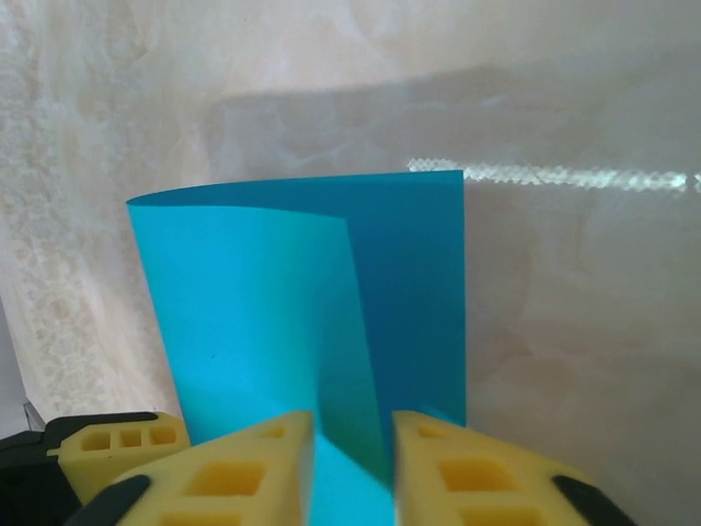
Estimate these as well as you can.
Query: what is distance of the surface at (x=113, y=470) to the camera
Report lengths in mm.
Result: 151
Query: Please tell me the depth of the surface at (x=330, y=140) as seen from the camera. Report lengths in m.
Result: 0.10
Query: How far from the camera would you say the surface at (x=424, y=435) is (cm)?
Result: 8
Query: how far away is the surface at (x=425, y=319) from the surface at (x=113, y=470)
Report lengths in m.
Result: 0.13
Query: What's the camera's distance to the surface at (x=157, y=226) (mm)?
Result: 104
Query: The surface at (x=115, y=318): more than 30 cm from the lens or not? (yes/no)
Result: No.
